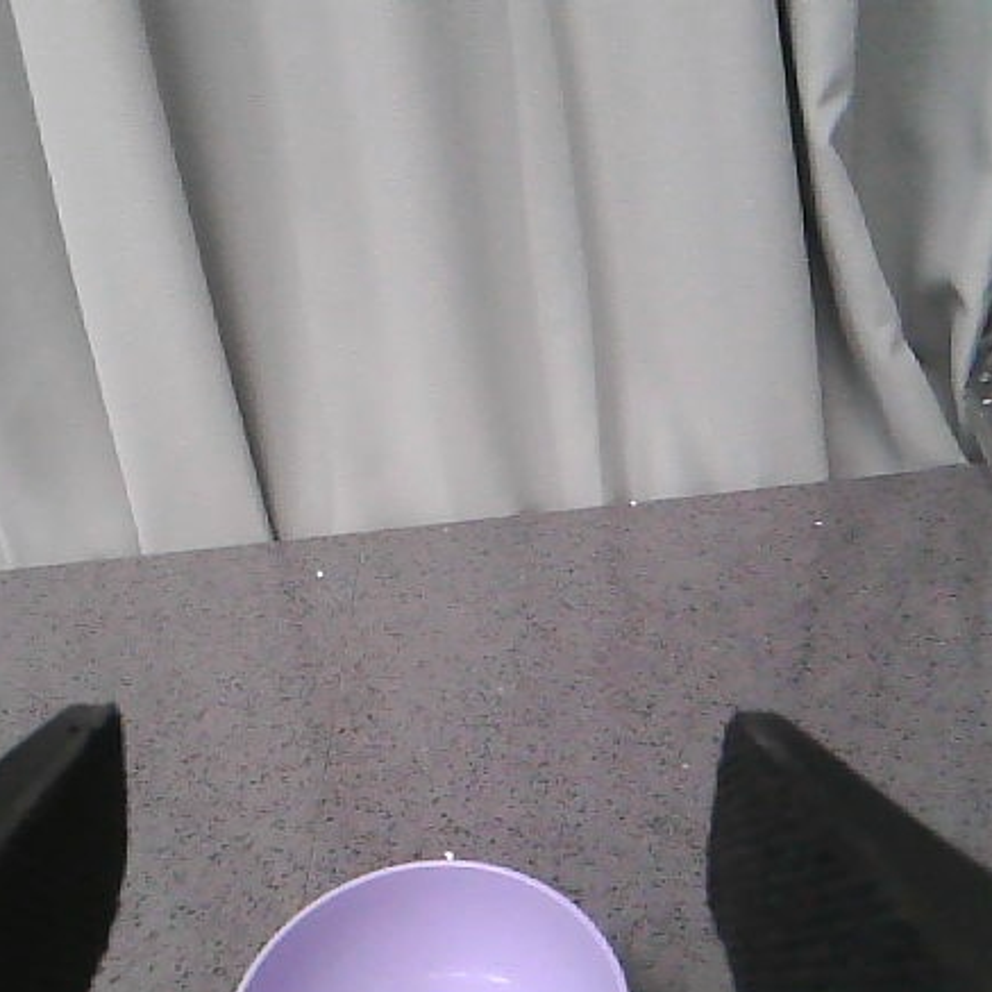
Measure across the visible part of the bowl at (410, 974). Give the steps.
Real size ≈ 12.8 cm
Opposite edges: (246, 974), (623, 974)
Apparent size = 623 - 246 = 377 px
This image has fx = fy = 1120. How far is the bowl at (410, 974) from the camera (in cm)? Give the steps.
Depth = focal length × real size / apparent size = 1120 × 12.8 / 377 = 38.0 cm
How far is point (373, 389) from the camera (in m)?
0.740
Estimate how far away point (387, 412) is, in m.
0.745
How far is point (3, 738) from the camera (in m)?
0.618
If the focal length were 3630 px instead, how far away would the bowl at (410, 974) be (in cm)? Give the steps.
Depth = focal length × real size / apparent size = 3630 × 12.8 / 377 = 123.2 cm
